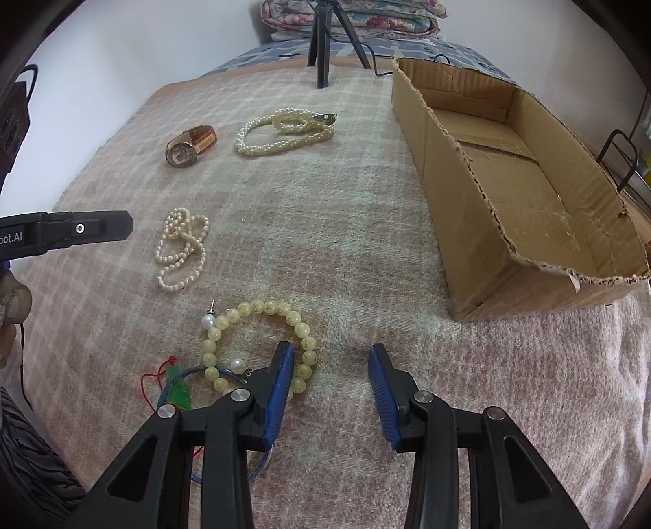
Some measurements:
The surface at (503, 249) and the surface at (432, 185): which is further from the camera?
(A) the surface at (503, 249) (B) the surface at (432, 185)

B

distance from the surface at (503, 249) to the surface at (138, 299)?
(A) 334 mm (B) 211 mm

B

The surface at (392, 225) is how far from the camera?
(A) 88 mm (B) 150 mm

B

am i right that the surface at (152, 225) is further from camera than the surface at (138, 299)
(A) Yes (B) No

A

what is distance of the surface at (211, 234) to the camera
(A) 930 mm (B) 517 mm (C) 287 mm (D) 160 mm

D

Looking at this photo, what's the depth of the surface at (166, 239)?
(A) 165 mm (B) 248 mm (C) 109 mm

A

